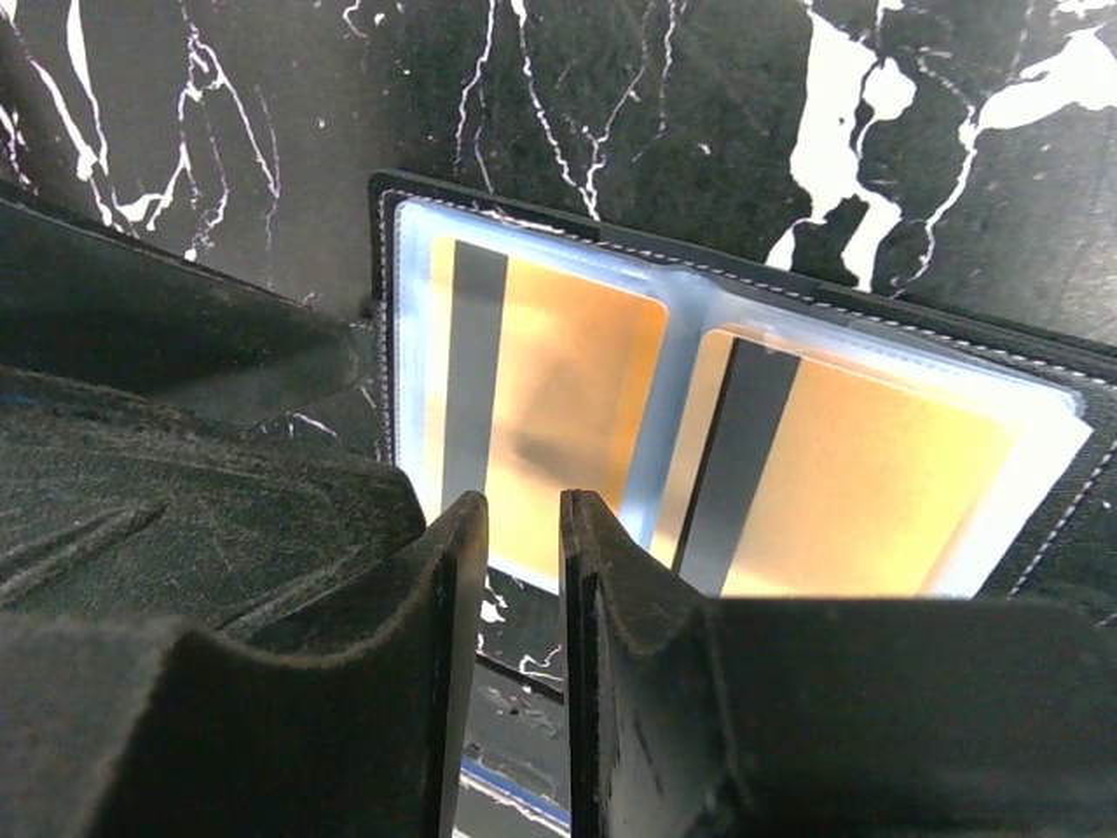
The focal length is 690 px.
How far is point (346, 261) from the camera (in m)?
0.18
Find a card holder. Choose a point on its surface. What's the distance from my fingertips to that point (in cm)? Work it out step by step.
Where the fingertips would meet: pixel (522, 503), depth ≈ 14.9 cm
Card holder: pixel (789, 440), depth ≈ 13.3 cm
Ahead = object depth - fingertip depth = 13.3 - 14.9 = -1.6 cm
Right of the fingertips ≈ 5.3 cm
Down from the fingertips ≈ -1.4 cm
Total distance = √(ahead² + right² + down²) = √((-1.6)² + 5.3² + (-1.4)²) = 5.7 cm
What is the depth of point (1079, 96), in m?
0.10
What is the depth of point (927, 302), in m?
0.12
